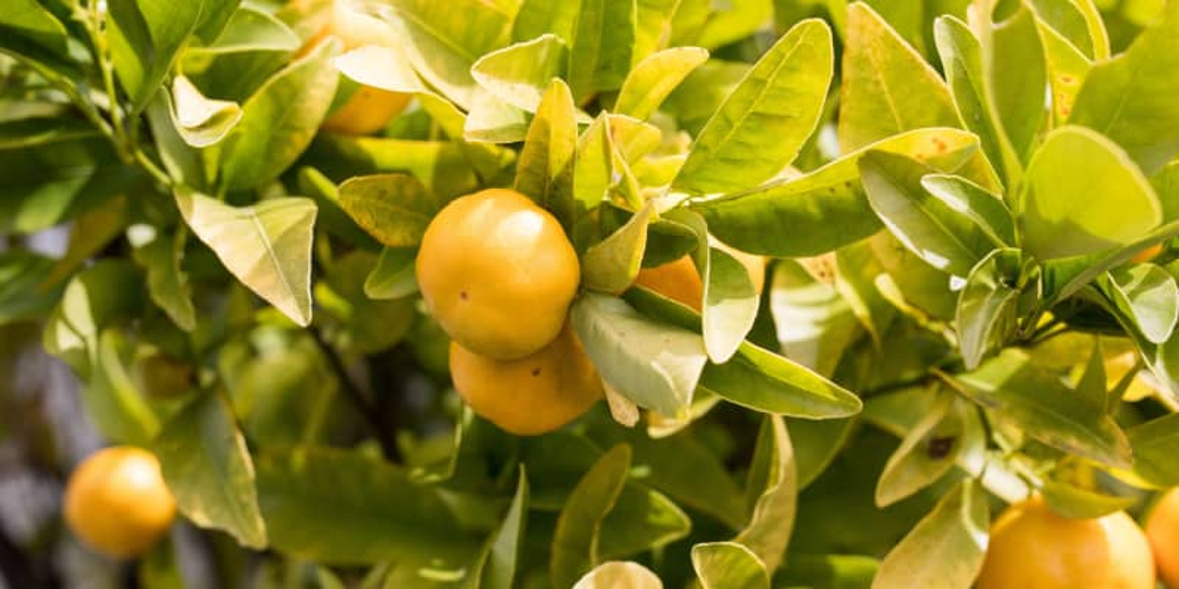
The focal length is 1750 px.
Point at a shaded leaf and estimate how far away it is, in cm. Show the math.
Position in the image: (211, 470)
Opposite edges: (184, 408), (245, 545)
Span in pixels = sqrt((245 - 184)^2 + (545 - 408)^2) = 150 px
Physical span ≈ 4.5 cm
Distance = focal length * physical span / span in pixels = 1750 * 4.5 / 150 = 52.5 cm
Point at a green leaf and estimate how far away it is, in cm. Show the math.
Position in the image: (824, 199)
Opposite edges: (721, 240), (977, 140)
Span in pixels = sqrt((977 - 721)^2 + (240 - 140)^2) = 275 px
Physical span ≈ 7.0 cm
Distance = focal length * physical span / span in pixels = 1750 * 7.0 / 275 = 44.5 cm
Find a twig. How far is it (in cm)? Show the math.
Position in the image: (358, 398)
Opposite edges: (313, 329), (398, 461)
Span in pixels = sqrt((398 - 313)^2 + (461 - 329)^2) = 157 px
Physical span ≈ 5.9 cm
Distance = focal length * physical span / span in pixels = 1750 * 5.9 / 157 = 65.8 cm
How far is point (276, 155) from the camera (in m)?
0.514
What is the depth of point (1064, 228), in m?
0.416
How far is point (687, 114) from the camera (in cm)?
54.4
